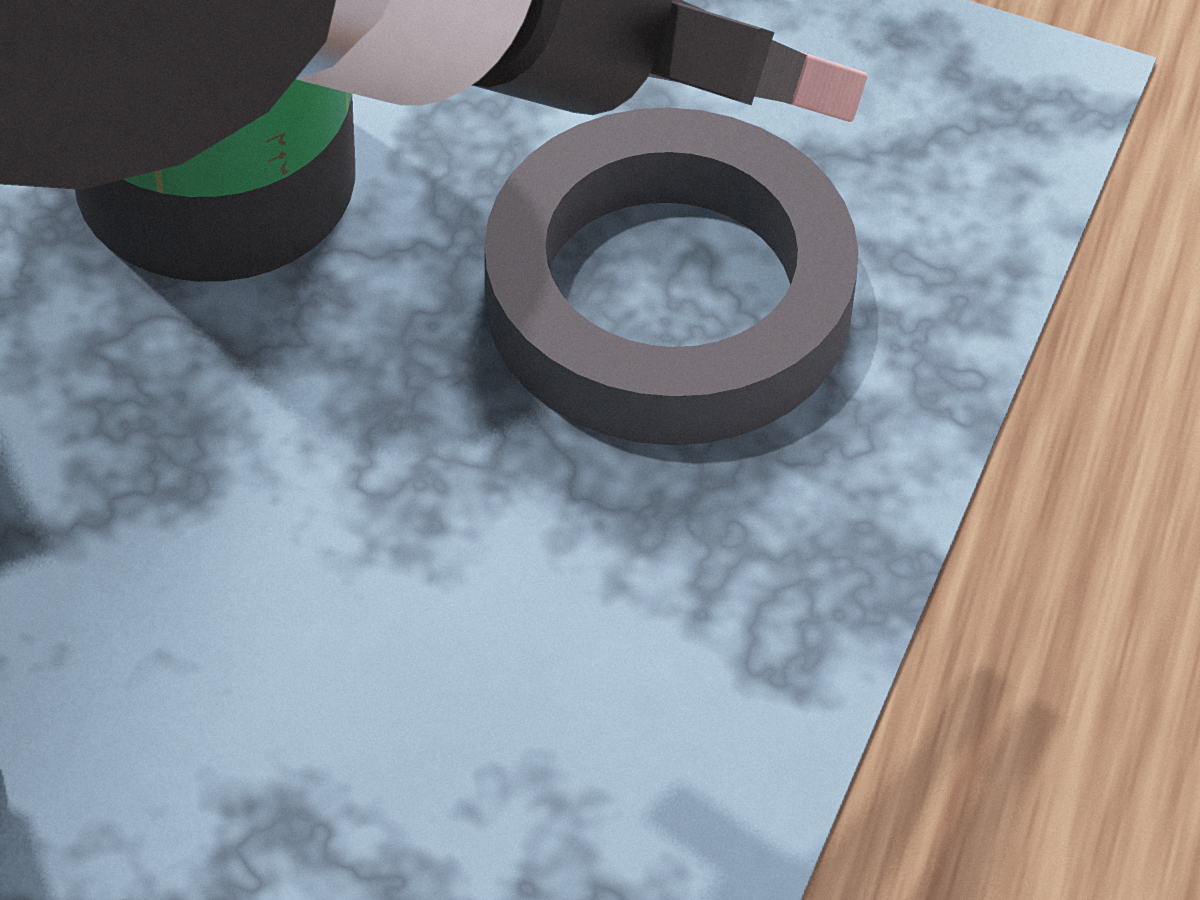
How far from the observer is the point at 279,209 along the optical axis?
3.498 feet

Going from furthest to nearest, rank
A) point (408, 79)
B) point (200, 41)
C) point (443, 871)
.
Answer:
1. point (443, 871)
2. point (408, 79)
3. point (200, 41)

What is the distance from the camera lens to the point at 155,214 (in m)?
1.06

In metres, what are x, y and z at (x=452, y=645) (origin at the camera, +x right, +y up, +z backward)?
(-0.042, -0.056, -1.007)

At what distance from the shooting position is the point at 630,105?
3.709 feet

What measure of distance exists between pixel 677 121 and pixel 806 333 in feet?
0.30

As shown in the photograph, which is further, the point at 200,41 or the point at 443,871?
the point at 443,871

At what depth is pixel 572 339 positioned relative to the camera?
1043 mm

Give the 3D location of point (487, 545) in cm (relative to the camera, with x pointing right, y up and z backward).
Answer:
(-3.3, -2.8, -102.8)

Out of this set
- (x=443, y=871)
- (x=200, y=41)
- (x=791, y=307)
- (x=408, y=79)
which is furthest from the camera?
(x=791, y=307)

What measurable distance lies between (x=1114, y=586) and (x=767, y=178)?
0.545 feet

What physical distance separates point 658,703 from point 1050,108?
0.26 meters

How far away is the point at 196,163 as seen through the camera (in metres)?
1.04

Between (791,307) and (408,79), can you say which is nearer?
(408,79)

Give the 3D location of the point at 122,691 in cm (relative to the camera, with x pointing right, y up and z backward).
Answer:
(-13.4, -6.8, -99.5)

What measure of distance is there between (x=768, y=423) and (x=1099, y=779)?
0.15m

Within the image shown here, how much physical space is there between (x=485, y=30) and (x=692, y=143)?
1.192 feet

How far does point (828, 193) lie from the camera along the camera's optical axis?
1.08 metres

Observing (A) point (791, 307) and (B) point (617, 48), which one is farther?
(A) point (791, 307)

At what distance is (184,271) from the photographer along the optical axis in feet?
3.54

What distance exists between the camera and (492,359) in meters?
1.07

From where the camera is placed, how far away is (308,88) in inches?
40.76

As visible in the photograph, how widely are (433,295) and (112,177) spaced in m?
0.42
